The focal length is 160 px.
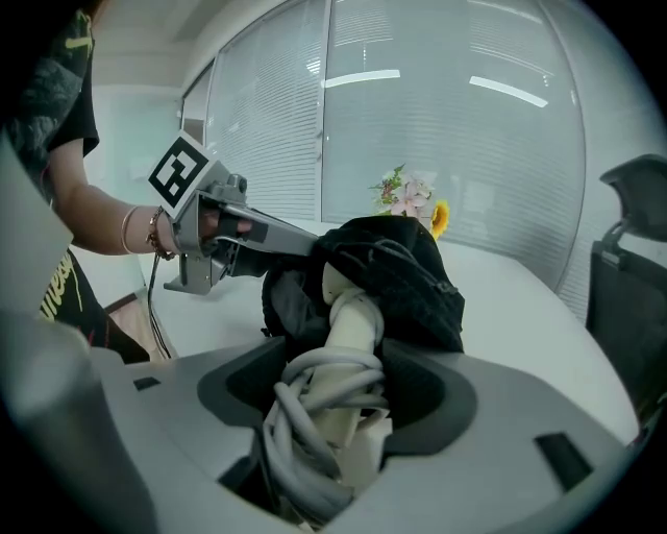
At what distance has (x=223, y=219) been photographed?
0.411 ft

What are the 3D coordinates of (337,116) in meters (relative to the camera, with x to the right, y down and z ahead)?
(0.006, -0.574, 0.482)

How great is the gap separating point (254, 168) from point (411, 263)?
97.2cm

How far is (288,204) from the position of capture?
722mm

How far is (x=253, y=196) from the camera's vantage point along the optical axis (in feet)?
2.665

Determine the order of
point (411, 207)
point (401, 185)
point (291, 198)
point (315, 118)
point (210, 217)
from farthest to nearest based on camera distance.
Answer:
point (291, 198), point (315, 118), point (401, 185), point (411, 207), point (210, 217)

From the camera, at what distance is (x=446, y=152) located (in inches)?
15.29

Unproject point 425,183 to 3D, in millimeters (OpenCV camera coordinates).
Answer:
(219, -195, 329)

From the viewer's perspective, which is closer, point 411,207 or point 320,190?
point 411,207

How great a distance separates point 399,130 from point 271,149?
60.0cm

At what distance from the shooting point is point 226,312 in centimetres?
16.7

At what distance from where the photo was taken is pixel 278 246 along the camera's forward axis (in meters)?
0.149

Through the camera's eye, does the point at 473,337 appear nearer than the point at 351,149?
Yes

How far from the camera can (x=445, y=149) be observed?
0.386 meters

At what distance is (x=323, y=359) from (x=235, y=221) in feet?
0.444

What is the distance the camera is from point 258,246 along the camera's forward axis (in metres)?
0.140

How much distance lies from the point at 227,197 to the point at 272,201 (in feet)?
2.336
